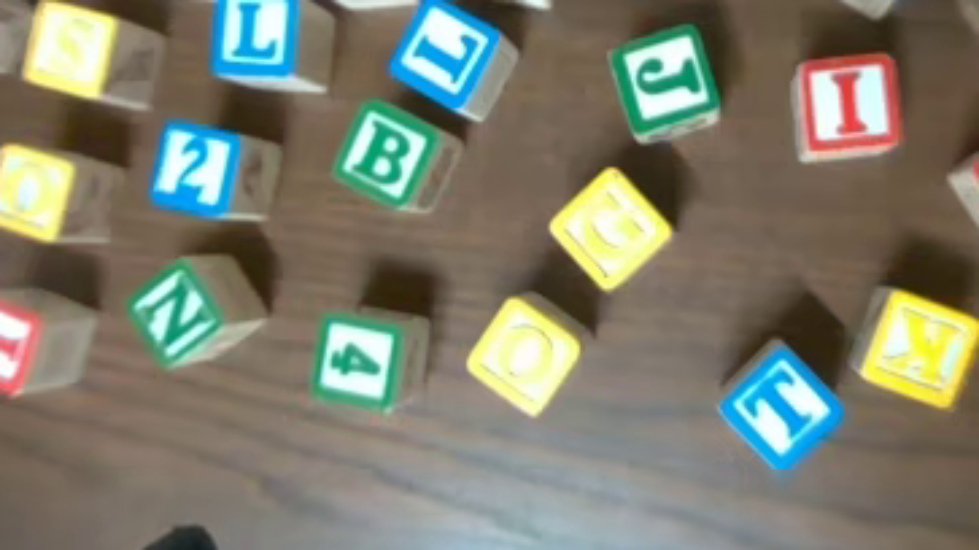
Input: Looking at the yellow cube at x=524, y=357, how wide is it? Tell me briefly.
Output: Around 1 in, I'd say.
